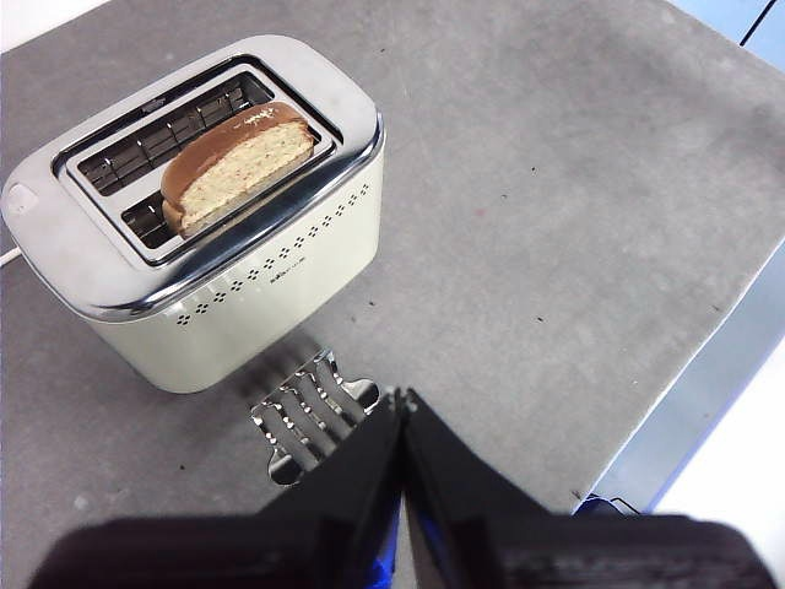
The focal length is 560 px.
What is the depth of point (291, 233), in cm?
38.5
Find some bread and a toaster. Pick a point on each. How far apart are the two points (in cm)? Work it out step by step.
Bread: at (258, 146), depth ≈ 34.5 cm
Toaster: at (187, 307), depth ≈ 36.1 cm
Difference across the image ≈ 11.2 cm
Depth difference = 36.1 − 34.5 = 1.6 cm
Straight-line distance = √(difference across the image² + depth difference²) = √(11.2² + 1.6²) = 11.3 cm
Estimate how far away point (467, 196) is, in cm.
61.3
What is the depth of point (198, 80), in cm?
42.1
